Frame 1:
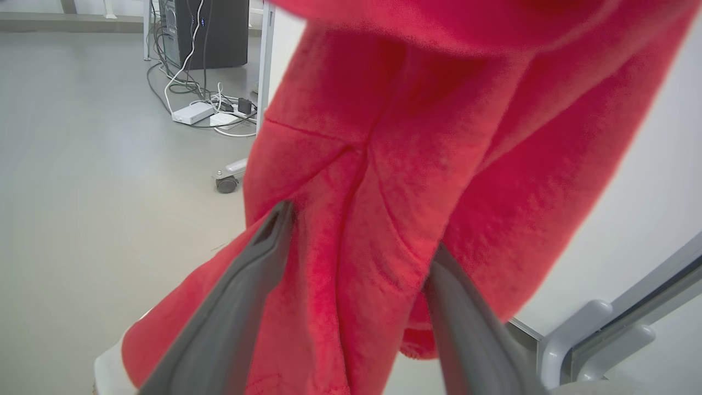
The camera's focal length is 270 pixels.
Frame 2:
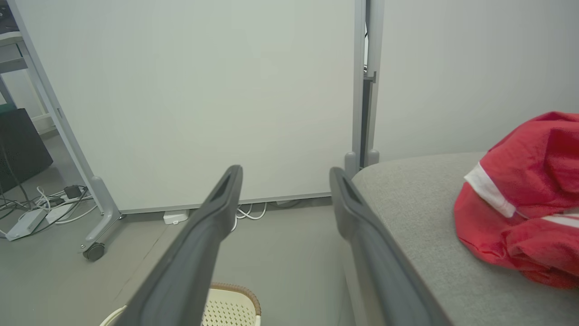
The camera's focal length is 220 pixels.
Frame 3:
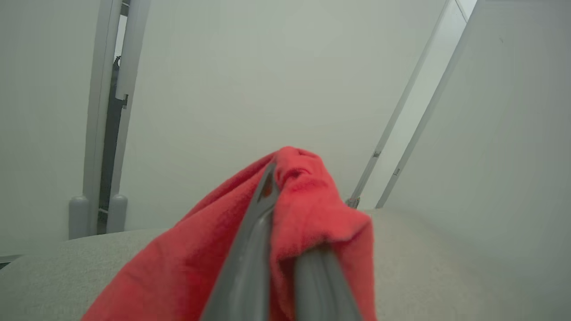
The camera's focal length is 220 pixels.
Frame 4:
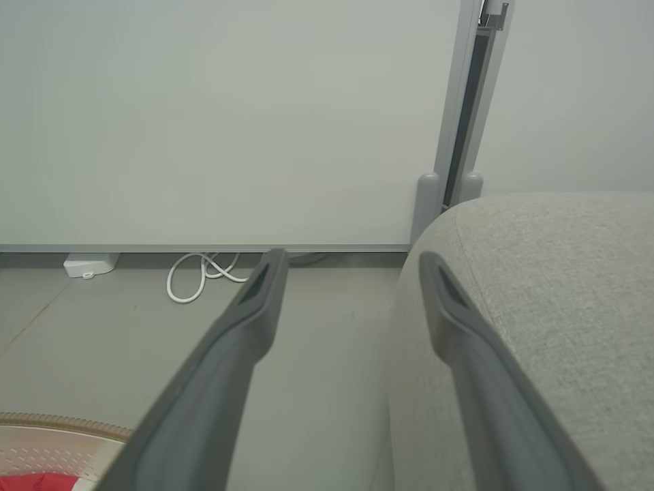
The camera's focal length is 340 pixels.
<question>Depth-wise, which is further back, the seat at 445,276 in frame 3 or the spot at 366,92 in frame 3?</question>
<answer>The spot at 366,92 in frame 3</answer>
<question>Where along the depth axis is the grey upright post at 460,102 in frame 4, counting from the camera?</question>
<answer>About 521 mm</answer>
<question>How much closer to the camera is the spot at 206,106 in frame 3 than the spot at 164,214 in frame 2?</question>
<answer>335 mm</answer>
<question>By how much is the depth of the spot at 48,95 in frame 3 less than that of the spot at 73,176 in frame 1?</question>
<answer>366 mm</answer>
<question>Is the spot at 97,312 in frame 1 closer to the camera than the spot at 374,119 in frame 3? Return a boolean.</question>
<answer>True</answer>
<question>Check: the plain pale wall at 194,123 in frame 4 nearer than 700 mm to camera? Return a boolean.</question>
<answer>True</answer>
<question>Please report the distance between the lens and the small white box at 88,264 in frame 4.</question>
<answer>About 747 mm</answer>
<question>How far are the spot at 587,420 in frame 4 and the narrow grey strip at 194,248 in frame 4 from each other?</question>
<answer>About 695 mm</answer>
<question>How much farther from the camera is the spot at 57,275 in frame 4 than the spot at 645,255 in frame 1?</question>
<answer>326 mm</answer>
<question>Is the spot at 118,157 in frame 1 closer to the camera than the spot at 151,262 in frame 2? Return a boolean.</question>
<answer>False</answer>
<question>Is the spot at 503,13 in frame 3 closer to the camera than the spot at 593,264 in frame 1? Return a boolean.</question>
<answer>False</answer>
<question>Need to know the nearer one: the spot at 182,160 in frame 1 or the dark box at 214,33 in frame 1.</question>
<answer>The spot at 182,160 in frame 1</answer>
